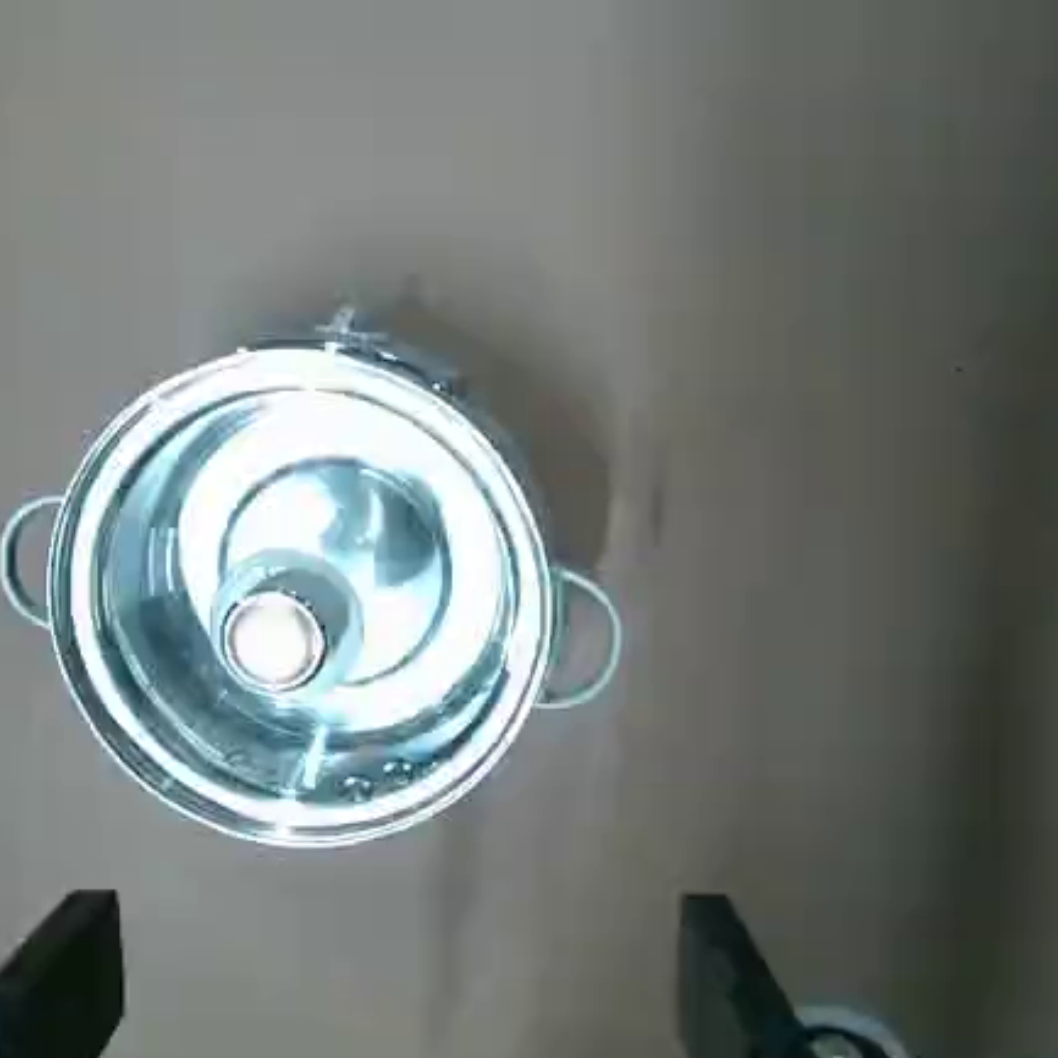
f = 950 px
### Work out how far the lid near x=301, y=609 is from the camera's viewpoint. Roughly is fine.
40 cm

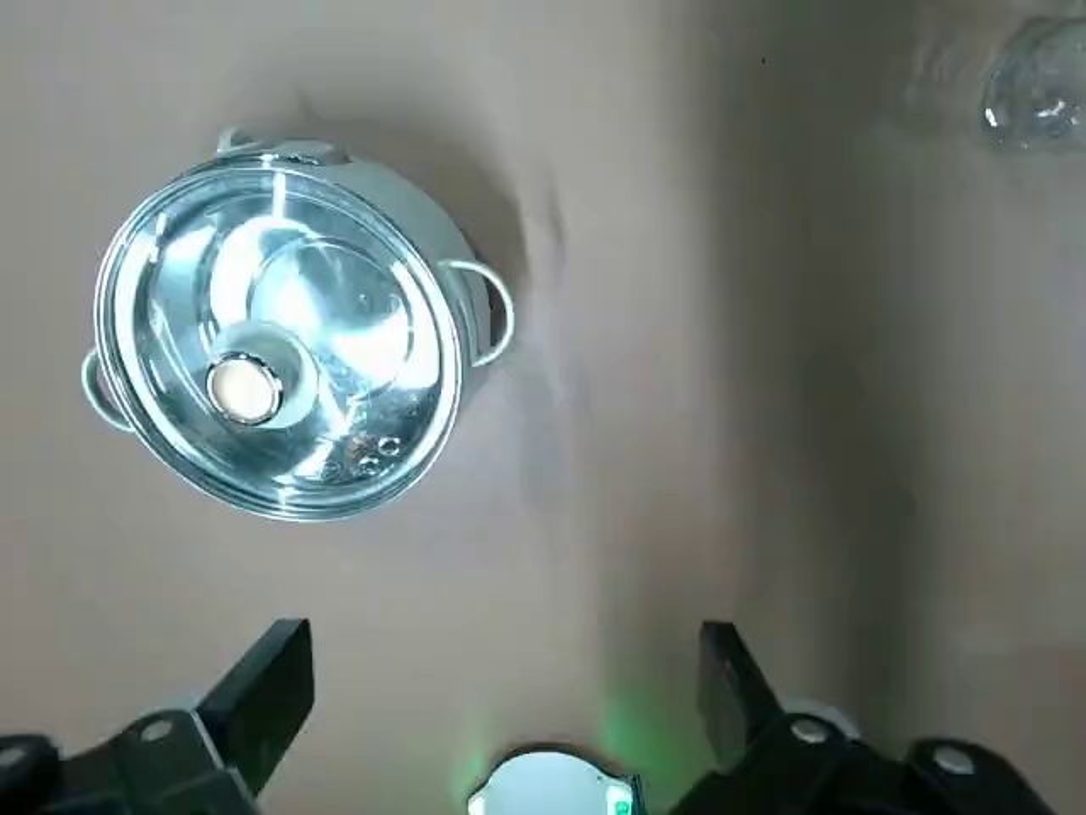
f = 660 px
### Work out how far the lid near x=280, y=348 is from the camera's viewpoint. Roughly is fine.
39 cm

